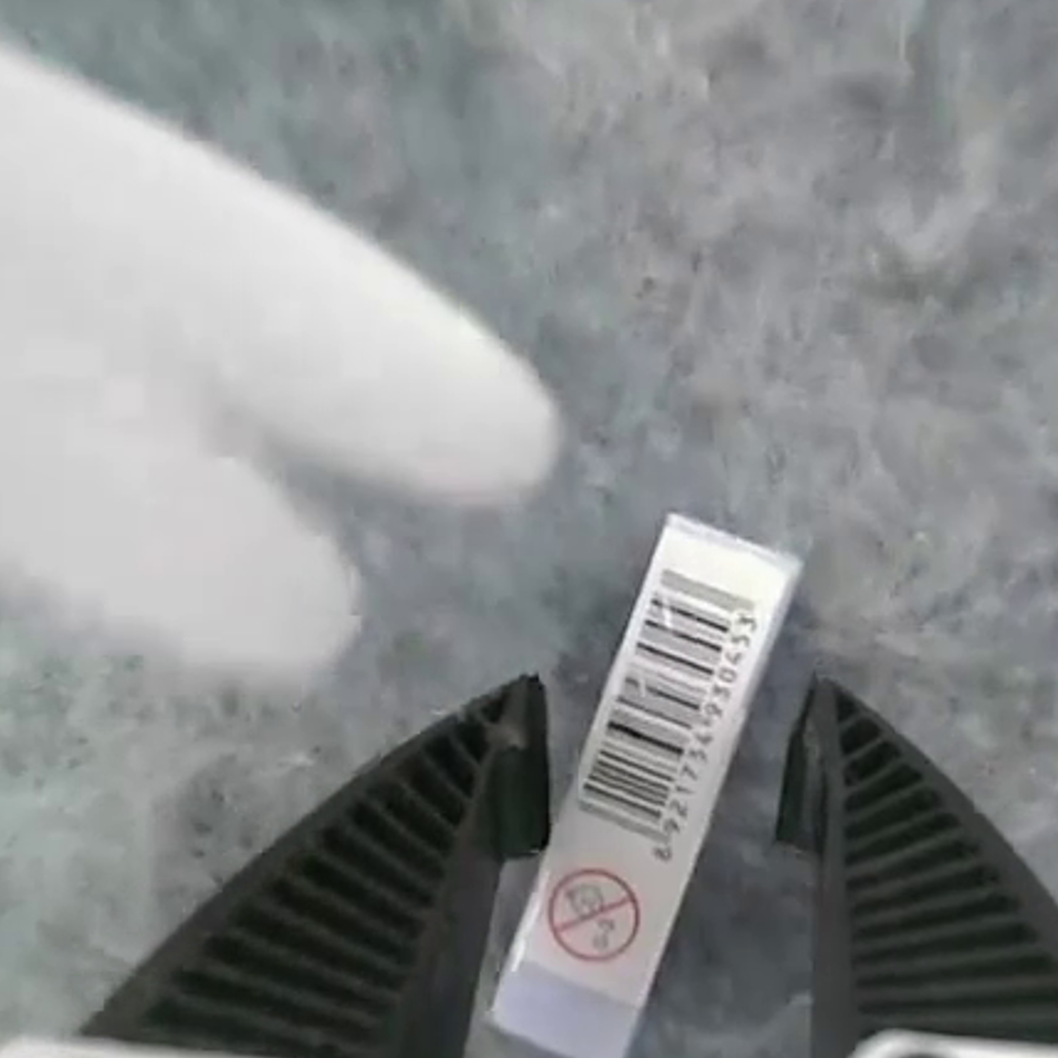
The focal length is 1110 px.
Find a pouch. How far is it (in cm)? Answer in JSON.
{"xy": [124, 414], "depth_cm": 14.6}
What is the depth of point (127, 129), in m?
0.15
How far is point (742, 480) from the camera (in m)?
0.14
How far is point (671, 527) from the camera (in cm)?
13.1
